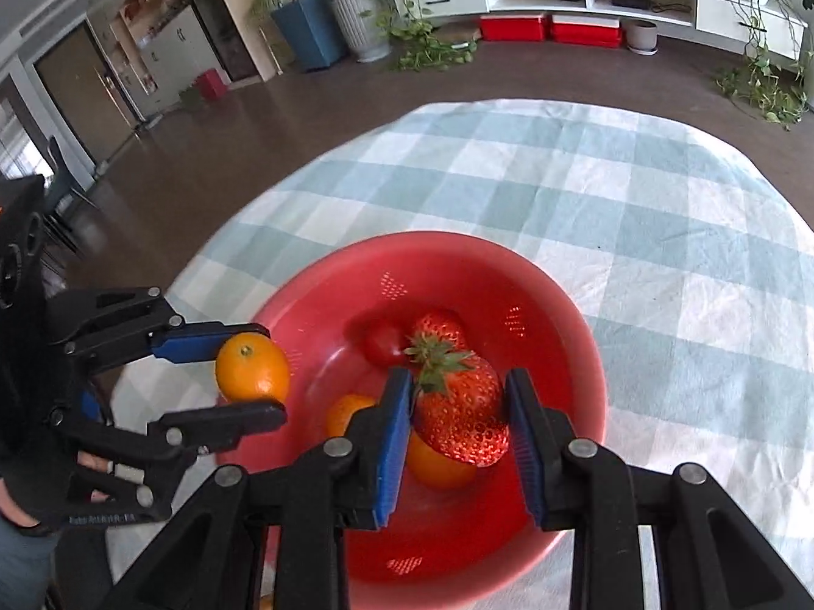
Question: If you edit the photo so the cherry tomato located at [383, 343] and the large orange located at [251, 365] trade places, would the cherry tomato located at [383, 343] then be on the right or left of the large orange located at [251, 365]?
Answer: Left

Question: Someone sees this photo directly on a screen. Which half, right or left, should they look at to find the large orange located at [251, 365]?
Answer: Left

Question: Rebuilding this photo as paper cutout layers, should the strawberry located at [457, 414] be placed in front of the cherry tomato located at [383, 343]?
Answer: Yes

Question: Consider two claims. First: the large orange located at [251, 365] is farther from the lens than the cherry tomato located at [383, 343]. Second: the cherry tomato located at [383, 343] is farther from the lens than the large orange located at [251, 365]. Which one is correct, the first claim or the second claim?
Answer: The second claim

